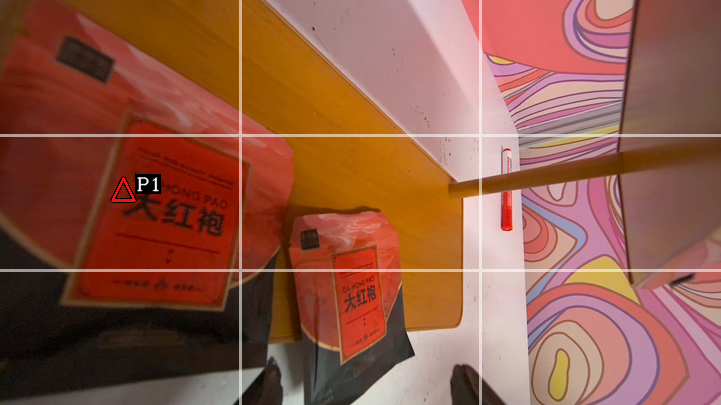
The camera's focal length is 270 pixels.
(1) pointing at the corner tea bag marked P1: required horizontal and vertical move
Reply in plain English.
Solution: The lateral and vertical move bringing the gripper in line with the corner tea bag marked P1 is 6.7 cm left and 6.3 cm up.
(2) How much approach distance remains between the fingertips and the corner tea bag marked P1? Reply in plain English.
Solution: Only counting the approach direction, the corner tea bag marked P1 is forward of the fingertip plane by 0.9 cm.
